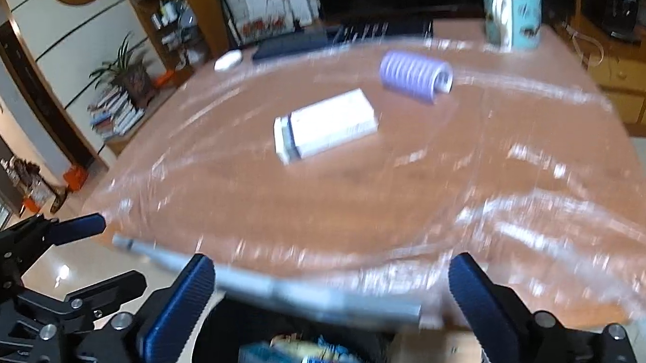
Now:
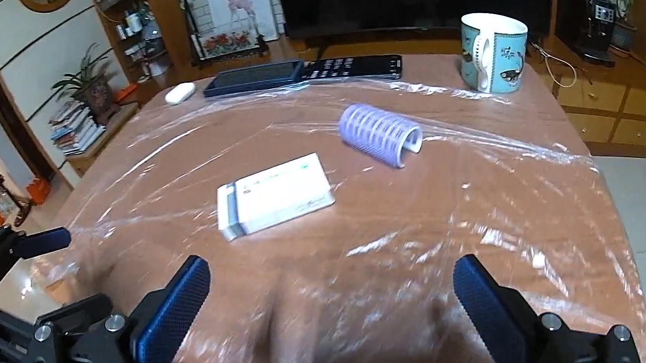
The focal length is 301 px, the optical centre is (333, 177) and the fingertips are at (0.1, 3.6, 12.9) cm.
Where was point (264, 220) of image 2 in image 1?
[316, 143]
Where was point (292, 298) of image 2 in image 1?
[344, 201]
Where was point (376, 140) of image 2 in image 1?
[412, 80]
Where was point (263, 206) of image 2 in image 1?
[316, 130]
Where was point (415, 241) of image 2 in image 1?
[450, 153]
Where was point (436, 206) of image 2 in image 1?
[467, 129]
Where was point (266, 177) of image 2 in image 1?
[317, 108]
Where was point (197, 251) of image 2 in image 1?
[251, 177]
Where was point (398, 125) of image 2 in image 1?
[430, 65]
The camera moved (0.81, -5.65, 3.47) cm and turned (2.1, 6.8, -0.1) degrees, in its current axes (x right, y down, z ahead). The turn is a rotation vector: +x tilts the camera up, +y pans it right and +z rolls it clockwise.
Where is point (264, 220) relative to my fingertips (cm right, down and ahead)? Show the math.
In image 1: (316, 143)
Lens distortion: small
Corrected for the turn = (316, 143) rotated by (-2.1, -6.8, 0.1) degrees = (280, 154)
Parallax in y = 154 − 220 = -66 px
Pixels from centre = 154 − 177 = -23 px
Depth = (focal length × move down − pixels from centre × move ahead) ÷ parallax = (301 × (-5.65) − (-23) × 3.47) ÷ (-66) = (-1700.65 − (-79.81)) ÷ (-66) = -1620.84 ÷ (-66) = 24.6 cm
Right of the camera ≈ -5.8 cm
Down from the camera ≈ 3.6 cm
From the fingertips = (right, down, depth) − fingertips = (-5.8, 3.6, 24.6) − (0.1, 3.6, 12.9) = (-5.9, 0.0, 11.7) cm
Between the fingers? no
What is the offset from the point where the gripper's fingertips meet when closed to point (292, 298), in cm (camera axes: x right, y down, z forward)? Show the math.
In image 1: (344, 201)
Lens distortion: too large to triangulate
Estimated depth ≈ 19.4 cm
Right of the camera ≈ -2.8 cm
Down from the camera ≈ 8.4 cm
From the fingertips = (right, down, depth) − fingertips = (-2.8, 8.4, 19.4) − (0.1, 3.6, 12.9) = (-2.9, 4.8, 6.5) cm
Between the fingers? no
